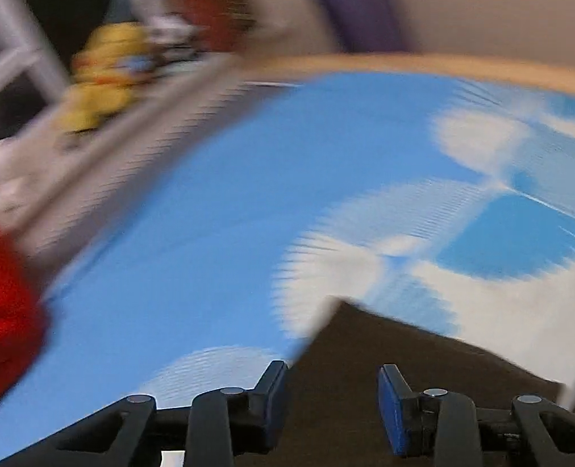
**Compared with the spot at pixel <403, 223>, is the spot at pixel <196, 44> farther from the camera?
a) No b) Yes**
b

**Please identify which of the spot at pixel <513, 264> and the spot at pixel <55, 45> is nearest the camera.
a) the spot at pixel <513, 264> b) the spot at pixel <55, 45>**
a

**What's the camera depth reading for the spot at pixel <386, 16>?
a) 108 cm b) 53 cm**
a

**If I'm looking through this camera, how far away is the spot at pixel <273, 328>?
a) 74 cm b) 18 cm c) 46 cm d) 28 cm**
c

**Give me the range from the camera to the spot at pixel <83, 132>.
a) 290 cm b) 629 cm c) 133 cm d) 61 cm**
c

